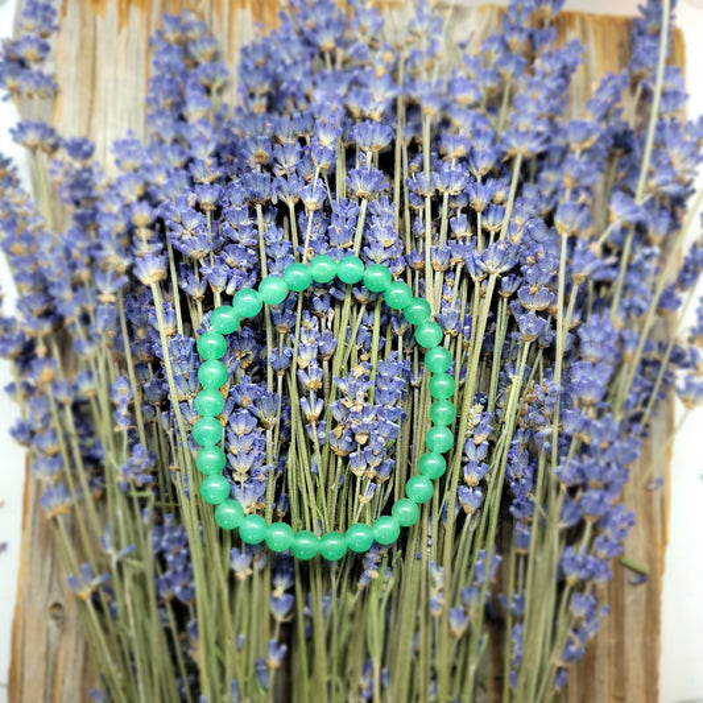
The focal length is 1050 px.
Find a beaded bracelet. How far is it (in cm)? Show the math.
Pixel: (216, 405)
Edges: (296, 555), (346, 257)
Size in pixels = √((346 − 296)² + (555 − 257)²) = 302 px
Physical size ≈ 6.7 cm
Distance from the camera = focal length × physical size ÷ size in pixels = 1050 × 6.7 ÷ 302 = 23.3 cm
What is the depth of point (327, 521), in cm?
23.6
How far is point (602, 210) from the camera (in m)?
0.267
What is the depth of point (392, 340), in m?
0.249
